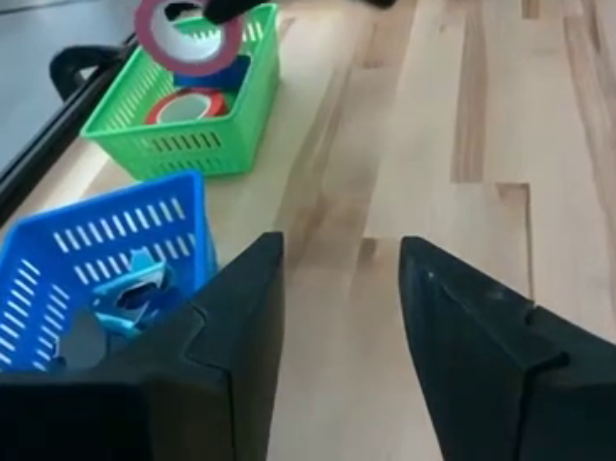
[request] Would tapping the red tape roll at (192, 105) from the left move it closer to the middle of the image?
[reply] Yes
[request] Which word, right or left, makes 'the red tape roll at (192, 105) is not to the ___ of the gripper' false from the camera's view?
[reply] Left
